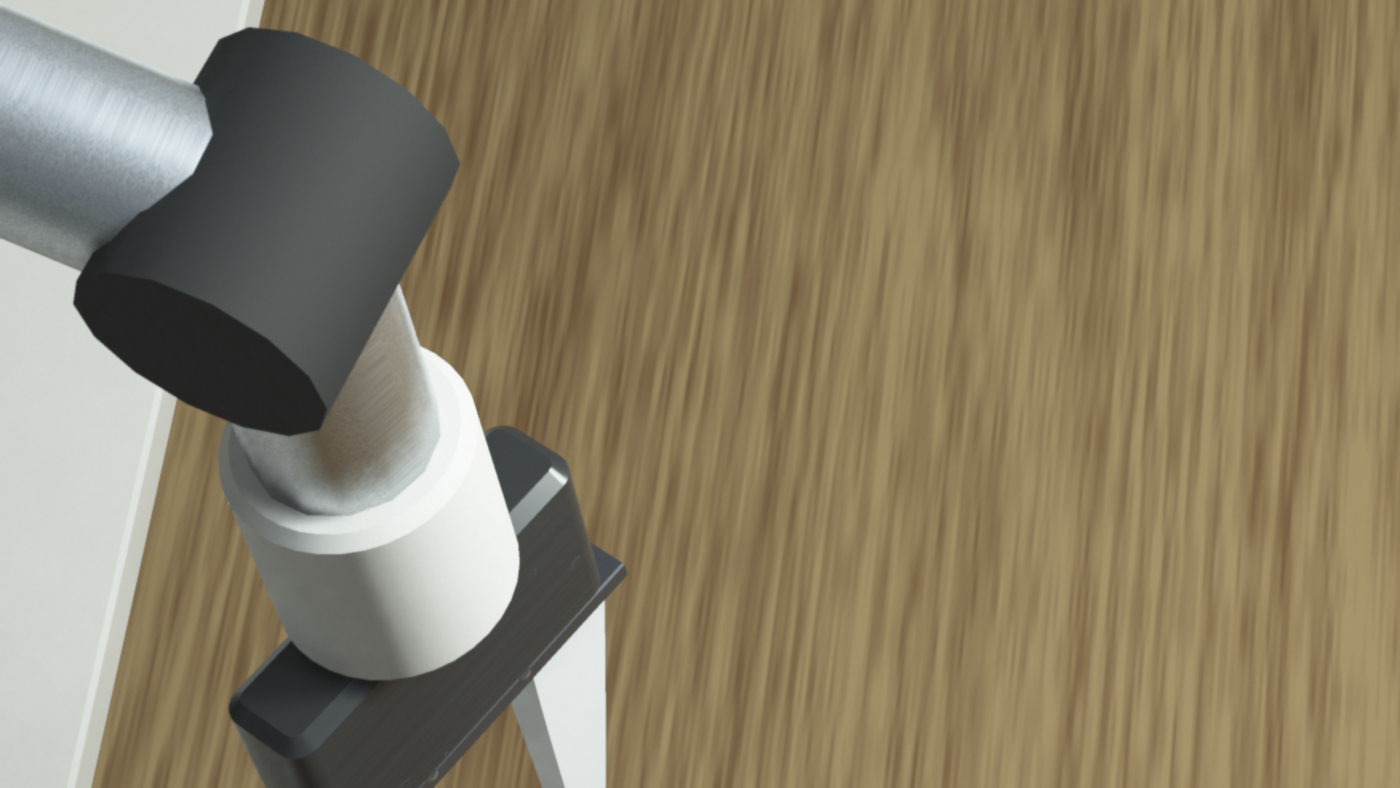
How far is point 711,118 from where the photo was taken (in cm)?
184.6

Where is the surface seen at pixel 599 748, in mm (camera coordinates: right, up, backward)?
(-26, -93, -865)

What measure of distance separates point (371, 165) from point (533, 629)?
186 millimetres

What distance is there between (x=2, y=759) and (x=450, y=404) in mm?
396

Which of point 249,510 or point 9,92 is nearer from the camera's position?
point 9,92

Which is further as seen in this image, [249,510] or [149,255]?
[249,510]

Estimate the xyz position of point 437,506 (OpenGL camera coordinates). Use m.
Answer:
(-0.055, -0.024, -0.693)

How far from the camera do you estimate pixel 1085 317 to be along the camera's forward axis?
5.905ft

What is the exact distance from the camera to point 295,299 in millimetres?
618

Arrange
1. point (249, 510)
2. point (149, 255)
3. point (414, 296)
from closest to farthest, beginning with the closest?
point (149, 255) → point (249, 510) → point (414, 296)

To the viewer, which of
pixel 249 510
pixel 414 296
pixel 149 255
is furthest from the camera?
pixel 414 296

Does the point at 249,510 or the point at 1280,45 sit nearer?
the point at 249,510

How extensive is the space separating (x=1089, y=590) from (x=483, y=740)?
0.326 meters

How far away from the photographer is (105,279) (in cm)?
62.2

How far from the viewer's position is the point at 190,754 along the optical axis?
1676mm

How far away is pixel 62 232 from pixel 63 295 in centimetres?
49.6

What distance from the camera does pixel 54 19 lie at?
3.816 feet

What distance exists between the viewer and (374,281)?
635 mm

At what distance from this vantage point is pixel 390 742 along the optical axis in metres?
0.757

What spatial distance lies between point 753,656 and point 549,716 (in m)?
0.883

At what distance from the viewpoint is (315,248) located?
0.622 metres

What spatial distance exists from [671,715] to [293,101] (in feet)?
3.570

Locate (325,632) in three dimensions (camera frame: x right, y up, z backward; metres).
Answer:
(-0.082, -0.052, -0.720)
